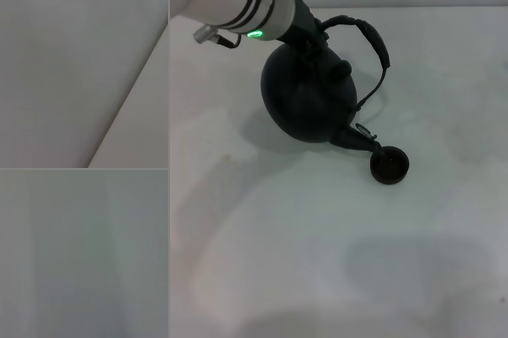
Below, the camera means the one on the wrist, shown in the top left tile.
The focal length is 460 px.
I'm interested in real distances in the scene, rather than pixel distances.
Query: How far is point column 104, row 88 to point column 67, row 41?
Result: 7.5 centimetres.
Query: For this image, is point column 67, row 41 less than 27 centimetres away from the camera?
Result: No.
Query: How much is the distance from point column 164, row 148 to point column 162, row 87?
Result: 6.9 centimetres.
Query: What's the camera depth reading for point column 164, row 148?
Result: 40.8 centimetres.
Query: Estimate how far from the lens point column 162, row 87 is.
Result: 45.0 centimetres.
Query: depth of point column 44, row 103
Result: 37.8 centimetres.
